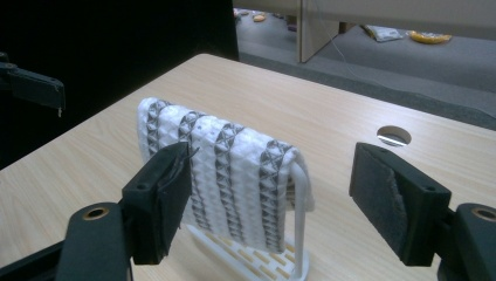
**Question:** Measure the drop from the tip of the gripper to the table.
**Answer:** 0.222 m

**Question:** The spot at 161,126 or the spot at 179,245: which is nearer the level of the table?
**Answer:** the spot at 179,245

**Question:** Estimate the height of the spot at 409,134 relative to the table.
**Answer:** 0.000 m

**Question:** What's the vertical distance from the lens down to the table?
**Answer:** 0.305 m

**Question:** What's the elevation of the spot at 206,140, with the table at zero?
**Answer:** 0.189 m

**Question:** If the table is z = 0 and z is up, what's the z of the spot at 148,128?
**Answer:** 0.181 m

